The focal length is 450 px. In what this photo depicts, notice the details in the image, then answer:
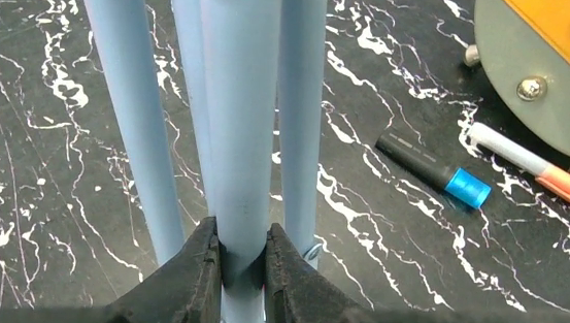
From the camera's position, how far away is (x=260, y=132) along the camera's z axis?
3.81 inches

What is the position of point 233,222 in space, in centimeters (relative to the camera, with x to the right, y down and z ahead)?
(-1.4, 1.6, 11.5)

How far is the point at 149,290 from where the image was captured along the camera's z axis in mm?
83

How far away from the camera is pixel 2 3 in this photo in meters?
0.459

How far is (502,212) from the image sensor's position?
0.410 metres

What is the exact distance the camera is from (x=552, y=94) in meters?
0.402

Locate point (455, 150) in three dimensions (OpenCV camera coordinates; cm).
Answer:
(16.1, -1.0, 43.8)

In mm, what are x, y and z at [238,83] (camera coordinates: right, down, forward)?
(-9, -15, 87)

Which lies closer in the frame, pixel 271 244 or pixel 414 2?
pixel 271 244

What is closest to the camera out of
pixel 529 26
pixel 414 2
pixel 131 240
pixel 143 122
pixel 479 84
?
pixel 143 122

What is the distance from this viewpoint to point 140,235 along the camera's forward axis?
1.152ft

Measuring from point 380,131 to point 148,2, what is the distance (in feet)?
0.941

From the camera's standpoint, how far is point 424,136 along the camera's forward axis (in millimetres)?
442

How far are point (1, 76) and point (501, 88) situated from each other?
48.2 cm

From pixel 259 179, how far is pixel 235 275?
0.126 ft

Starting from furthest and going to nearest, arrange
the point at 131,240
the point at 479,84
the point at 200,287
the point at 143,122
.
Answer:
1. the point at 479,84
2. the point at 131,240
3. the point at 143,122
4. the point at 200,287

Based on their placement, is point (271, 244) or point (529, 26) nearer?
point (271, 244)

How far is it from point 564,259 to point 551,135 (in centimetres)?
10.9

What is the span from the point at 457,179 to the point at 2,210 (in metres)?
0.386

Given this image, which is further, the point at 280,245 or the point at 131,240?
the point at 131,240

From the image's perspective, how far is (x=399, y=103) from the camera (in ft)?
1.504

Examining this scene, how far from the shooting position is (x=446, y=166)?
40.6 centimetres

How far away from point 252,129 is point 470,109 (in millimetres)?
421
